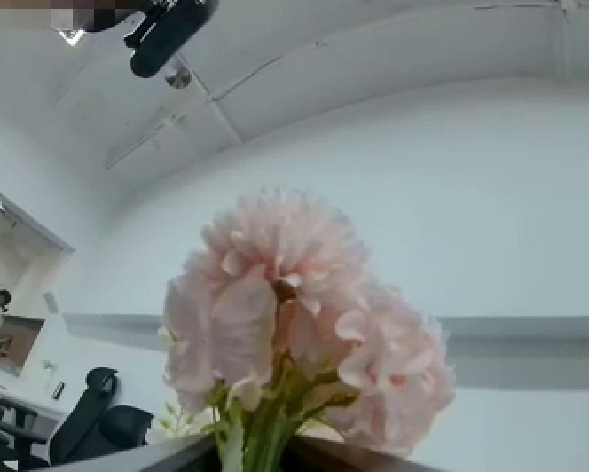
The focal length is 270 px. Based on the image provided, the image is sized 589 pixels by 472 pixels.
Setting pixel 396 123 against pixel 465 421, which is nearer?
pixel 465 421

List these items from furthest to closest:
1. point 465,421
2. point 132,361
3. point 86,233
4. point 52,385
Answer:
1. point 86,233
2. point 52,385
3. point 132,361
4. point 465,421

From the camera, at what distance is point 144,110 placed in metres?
2.330

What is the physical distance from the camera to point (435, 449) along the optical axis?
0.555 m

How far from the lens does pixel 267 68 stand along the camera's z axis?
1780 millimetres

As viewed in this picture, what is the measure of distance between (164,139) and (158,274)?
4.855ft

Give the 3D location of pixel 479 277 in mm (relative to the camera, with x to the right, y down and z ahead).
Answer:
(547, 96, 721)

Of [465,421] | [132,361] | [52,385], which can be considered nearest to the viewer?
[465,421]

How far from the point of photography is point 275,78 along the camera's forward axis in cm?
183.5

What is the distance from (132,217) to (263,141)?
56.44 inches

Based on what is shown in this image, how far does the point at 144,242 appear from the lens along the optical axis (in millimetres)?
1842

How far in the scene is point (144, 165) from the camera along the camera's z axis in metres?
2.597

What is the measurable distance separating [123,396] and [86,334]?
0.986 metres

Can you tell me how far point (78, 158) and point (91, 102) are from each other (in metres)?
0.605

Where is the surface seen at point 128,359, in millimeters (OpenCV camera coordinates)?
(-987, 697, 1288)

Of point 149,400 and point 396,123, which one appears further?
point 396,123

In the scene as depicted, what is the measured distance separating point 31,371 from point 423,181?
3276 millimetres

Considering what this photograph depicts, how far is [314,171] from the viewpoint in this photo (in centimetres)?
146.2

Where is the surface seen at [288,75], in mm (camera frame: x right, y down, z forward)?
(-20, -1104, 1805)

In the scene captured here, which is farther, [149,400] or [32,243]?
[32,243]

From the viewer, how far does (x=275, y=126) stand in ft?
6.952

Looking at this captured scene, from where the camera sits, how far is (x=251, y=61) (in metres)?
1.794

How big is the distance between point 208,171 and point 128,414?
6.051 feet
